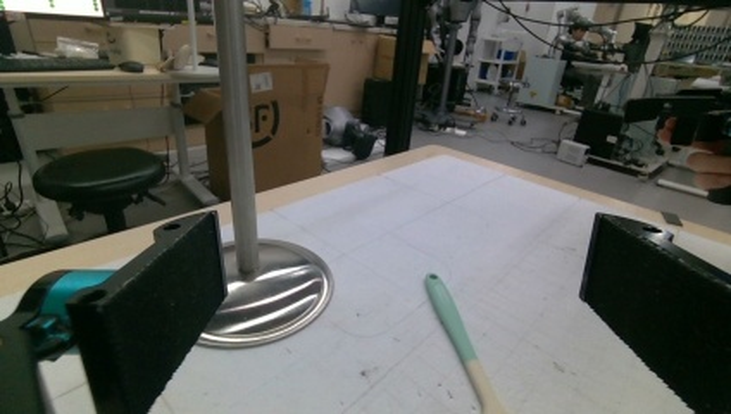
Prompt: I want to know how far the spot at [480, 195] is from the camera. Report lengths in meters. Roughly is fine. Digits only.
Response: 0.57

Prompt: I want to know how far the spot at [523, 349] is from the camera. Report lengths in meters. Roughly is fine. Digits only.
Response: 0.29

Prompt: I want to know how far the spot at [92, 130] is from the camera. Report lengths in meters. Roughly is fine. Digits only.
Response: 1.67

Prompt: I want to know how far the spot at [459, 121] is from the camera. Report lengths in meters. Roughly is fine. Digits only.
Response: 4.14

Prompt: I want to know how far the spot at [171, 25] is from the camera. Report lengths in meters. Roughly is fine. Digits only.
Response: 1.71

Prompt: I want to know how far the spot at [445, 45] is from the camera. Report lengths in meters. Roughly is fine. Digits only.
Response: 3.84

